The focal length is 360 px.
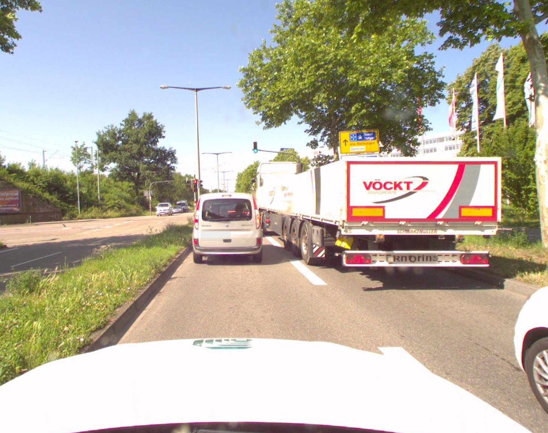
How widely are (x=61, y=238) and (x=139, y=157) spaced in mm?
56769

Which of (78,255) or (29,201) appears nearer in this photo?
(78,255)

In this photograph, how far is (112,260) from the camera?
24.4 ft

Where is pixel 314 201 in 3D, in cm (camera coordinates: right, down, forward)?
(81, -33, 793)

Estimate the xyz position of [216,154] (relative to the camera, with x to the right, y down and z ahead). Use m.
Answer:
(-10.33, -10.67, 62.30)

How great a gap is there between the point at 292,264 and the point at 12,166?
47.8 m

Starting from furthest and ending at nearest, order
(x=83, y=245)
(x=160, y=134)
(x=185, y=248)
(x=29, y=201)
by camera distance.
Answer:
1. (x=160, y=134)
2. (x=29, y=201)
3. (x=83, y=245)
4. (x=185, y=248)

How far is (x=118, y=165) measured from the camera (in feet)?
218

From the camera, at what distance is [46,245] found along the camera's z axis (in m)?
15.3

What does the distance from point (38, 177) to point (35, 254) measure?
1494 inches

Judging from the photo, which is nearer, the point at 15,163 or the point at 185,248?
the point at 185,248

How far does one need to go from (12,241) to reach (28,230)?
969cm

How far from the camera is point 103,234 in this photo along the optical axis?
21128mm

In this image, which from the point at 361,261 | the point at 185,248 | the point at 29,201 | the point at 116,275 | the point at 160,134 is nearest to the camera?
the point at 116,275

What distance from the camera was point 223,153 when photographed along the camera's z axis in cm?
6247

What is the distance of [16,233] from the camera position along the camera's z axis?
955 inches

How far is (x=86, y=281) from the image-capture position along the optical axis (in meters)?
5.51

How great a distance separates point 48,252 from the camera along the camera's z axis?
1260 cm

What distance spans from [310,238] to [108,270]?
4427 millimetres

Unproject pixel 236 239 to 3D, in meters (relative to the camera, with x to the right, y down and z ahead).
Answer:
(-0.96, 0.55, 8.82)

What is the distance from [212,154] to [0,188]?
108 feet

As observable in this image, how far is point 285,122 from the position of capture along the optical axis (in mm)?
21755

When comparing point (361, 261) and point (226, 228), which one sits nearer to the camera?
point (361, 261)
